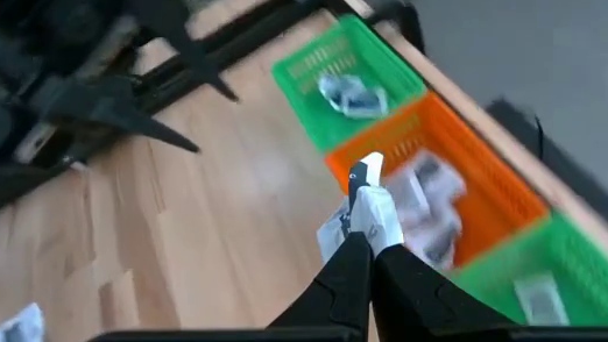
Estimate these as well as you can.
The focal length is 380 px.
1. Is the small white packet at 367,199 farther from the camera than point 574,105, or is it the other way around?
Point 574,105.
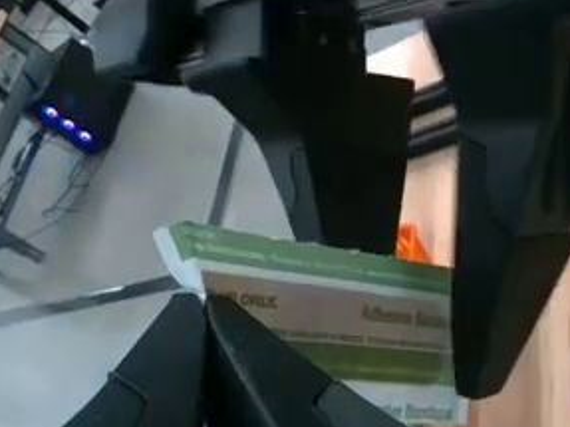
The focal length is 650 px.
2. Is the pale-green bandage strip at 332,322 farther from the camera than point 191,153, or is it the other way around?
Point 191,153.
